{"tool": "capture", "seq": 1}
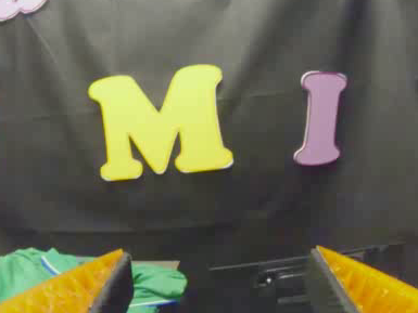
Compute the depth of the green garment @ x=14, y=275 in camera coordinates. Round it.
Approx. 0.48m
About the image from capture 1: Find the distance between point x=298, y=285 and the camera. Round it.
Approx. 0.55m
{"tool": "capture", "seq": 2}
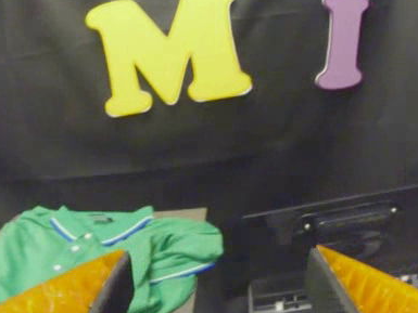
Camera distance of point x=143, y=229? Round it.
Approx. 0.49m
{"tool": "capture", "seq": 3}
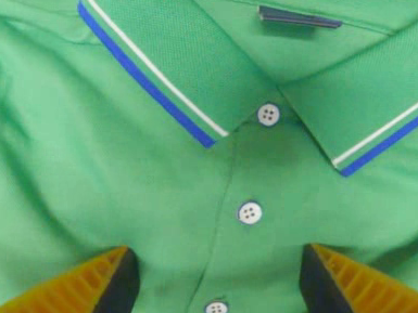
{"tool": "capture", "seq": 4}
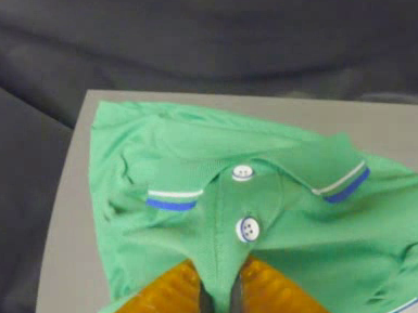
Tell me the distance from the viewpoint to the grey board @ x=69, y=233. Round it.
Approx. 0.34m
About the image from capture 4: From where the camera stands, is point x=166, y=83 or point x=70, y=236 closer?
Point x=70, y=236
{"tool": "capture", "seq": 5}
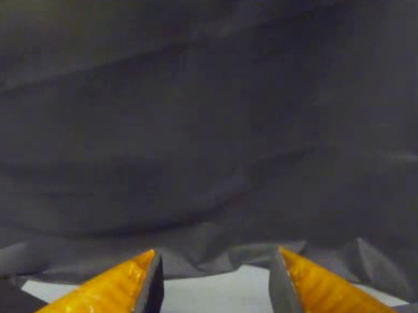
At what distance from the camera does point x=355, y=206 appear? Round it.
Approx. 0.80m
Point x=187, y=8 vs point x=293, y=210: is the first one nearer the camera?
Yep
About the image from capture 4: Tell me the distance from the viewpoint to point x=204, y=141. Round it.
Approx. 0.29m
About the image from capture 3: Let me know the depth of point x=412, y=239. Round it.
Approx. 0.13m
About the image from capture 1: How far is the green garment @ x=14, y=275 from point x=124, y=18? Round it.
Approx. 0.76m
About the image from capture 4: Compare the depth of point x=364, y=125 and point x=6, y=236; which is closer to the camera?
Point x=364, y=125
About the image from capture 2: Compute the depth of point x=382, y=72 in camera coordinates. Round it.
Approx. 0.82m
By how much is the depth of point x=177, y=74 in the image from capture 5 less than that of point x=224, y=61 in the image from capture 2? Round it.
0.29m
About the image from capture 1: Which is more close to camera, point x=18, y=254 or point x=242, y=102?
Point x=18, y=254
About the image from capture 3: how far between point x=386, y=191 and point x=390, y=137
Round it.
Approx. 0.03m
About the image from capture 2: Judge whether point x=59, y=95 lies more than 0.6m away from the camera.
Yep
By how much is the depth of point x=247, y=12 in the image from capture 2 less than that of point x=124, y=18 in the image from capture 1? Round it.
0.12m
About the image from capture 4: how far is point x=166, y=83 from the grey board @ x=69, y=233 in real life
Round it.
Approx. 0.75m
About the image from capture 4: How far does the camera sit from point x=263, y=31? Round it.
Approx. 0.71m
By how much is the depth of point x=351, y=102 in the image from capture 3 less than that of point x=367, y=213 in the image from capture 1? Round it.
0.82m
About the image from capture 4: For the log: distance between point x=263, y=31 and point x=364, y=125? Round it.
Approx. 0.50m
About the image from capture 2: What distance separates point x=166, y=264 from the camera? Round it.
Approx. 0.40m
